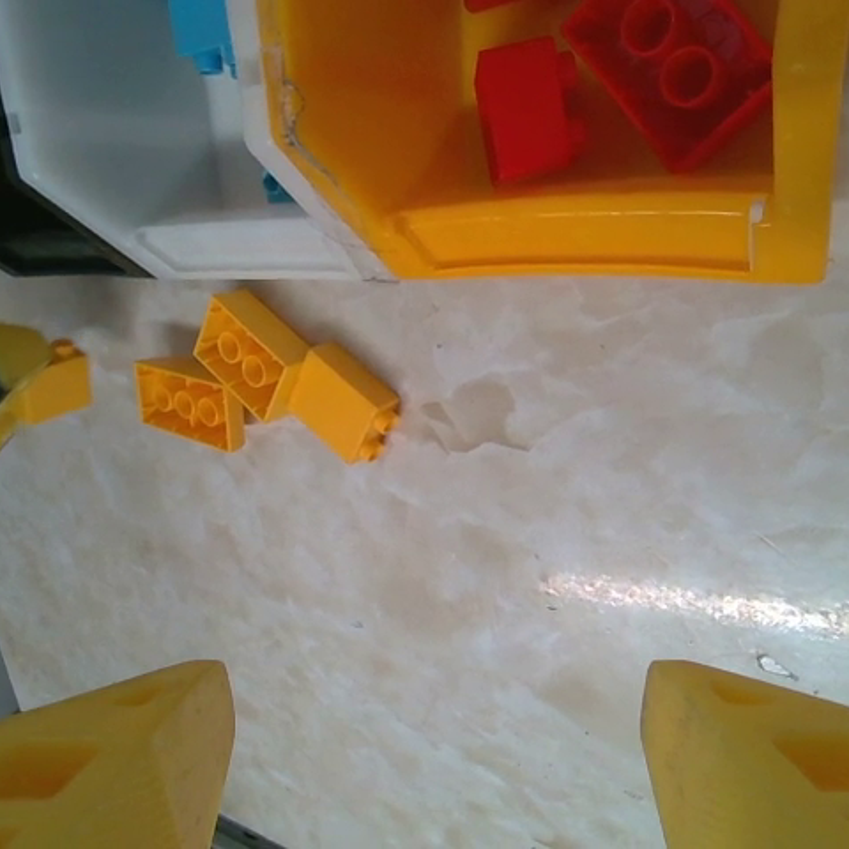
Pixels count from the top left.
Query: If a vertical line through the gripper splits the frame and I delete the piece lacking the light blue lego at 191,30, is it the right or left piece that gets deleted?
Result: right
Query: Which side of the light blue lego at 191,30 is its near side to the gripper, right or left, as the camera sees it?
Result: right
